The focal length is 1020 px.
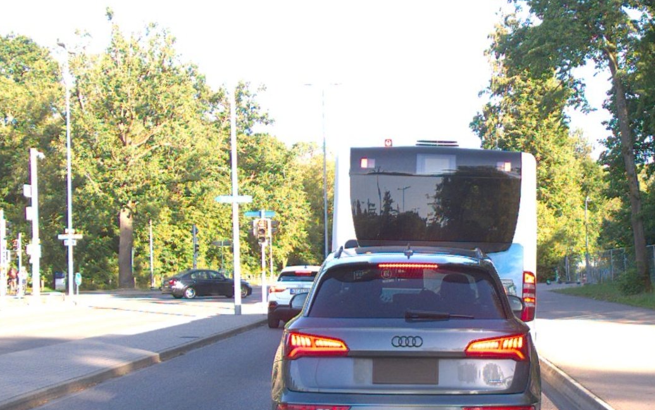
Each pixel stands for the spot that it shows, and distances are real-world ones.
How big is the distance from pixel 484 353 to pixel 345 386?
92cm

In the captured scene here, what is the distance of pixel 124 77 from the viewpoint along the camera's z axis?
215 feet

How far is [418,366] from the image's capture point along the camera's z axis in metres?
6.47

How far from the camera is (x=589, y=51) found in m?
39.1

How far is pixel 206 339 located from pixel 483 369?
47.4 ft

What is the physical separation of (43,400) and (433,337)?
6.60 meters

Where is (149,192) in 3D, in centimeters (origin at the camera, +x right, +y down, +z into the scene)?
(-1177, -75, 6983)

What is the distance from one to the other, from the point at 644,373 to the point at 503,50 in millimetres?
31729

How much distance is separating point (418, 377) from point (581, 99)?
3866 cm

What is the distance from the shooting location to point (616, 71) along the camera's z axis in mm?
39030

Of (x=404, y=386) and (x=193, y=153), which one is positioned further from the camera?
(x=193, y=153)

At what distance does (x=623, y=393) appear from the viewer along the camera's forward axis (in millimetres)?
10551

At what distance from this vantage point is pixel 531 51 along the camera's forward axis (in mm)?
38218

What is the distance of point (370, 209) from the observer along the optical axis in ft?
40.6

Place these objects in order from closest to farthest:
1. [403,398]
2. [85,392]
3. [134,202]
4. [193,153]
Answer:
1. [403,398]
2. [85,392]
3. [134,202]
4. [193,153]

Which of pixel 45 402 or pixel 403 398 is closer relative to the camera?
pixel 403 398

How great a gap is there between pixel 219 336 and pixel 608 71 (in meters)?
25.1

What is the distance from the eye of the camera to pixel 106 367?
14.7 m

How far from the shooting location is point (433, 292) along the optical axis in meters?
6.63

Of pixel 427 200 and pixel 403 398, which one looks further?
pixel 427 200

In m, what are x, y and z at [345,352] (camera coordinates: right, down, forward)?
(0.12, 0.90, 6.59)

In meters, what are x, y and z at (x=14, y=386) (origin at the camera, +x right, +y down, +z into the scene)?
(-3.62, 2.01, 12.24)

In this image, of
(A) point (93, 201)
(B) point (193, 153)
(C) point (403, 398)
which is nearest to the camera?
(C) point (403, 398)
